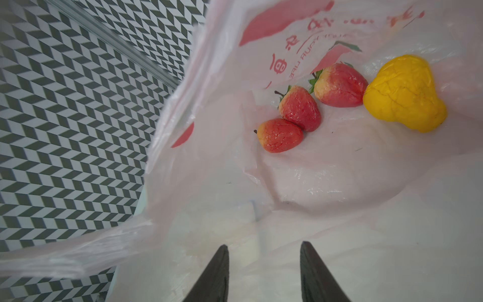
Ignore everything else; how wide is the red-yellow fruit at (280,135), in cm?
6.0
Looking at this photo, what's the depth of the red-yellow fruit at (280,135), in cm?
24.9
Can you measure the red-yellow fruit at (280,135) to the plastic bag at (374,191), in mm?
129
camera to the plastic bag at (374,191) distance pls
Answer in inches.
7.7
